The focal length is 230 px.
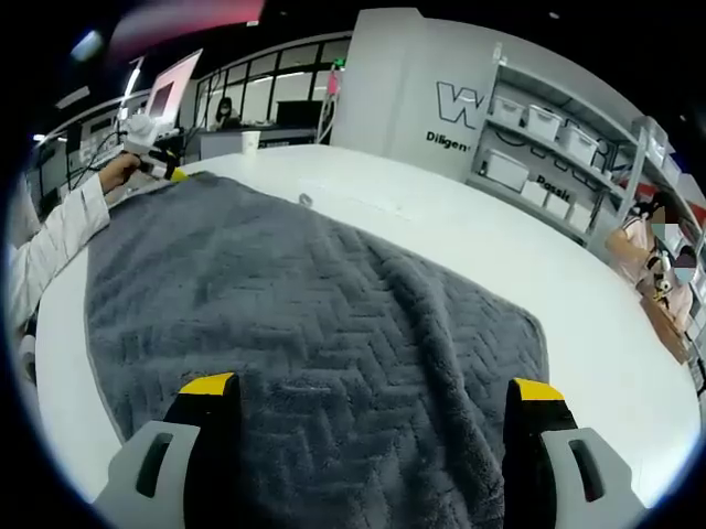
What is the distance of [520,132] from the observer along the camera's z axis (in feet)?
4.339

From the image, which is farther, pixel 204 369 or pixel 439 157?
pixel 439 157

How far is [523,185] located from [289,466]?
7.606 feet

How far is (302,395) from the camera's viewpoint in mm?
121

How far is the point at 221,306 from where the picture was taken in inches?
6.18

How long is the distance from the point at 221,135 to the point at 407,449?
9.424 feet

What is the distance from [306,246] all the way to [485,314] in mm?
197

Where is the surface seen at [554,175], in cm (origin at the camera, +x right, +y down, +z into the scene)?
(198.7, -104.7, 169.7)

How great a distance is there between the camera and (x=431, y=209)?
44.8 centimetres

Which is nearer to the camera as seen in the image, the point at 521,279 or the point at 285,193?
the point at 521,279

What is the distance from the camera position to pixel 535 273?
1.052 feet

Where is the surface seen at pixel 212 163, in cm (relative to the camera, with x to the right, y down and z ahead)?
(-47.1, -34.3, 54.6)

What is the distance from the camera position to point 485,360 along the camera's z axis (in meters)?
0.157

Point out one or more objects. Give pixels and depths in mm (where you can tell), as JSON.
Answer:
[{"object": "white table", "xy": [463, 237], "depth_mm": 364}, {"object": "white sleeve", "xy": [55, 248]}, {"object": "dark grey towel", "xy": [309, 320], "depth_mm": 167}]

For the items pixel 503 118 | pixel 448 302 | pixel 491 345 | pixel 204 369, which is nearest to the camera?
pixel 204 369

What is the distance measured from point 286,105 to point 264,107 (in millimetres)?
924

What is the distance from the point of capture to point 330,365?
140 mm

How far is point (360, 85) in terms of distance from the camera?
2.069m
